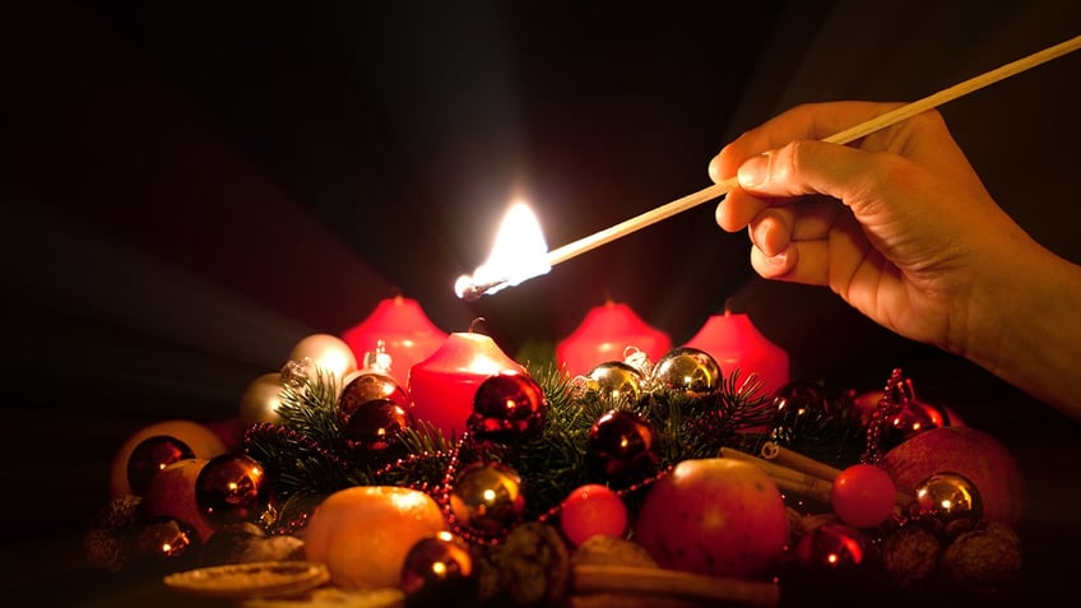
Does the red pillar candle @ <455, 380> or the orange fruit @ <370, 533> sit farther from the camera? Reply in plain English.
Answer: The red pillar candle, it's more distant.
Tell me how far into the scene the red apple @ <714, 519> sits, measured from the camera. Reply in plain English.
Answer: About 50.4 centimeters from the camera.
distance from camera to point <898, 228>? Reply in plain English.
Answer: Point <898, 228> sits about 68.3 centimeters away.
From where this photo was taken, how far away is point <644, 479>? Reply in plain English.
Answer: Approximately 55.3 centimeters.
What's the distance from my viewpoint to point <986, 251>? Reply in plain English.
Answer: It's about 67.6 centimeters away.
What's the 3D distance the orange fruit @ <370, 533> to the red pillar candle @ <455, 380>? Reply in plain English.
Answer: Somewhere around 14.0 centimeters.
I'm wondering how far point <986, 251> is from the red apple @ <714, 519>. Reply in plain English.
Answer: About 28.4 centimeters.
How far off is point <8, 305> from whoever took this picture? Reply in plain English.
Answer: I'd estimate 89.3 centimeters.
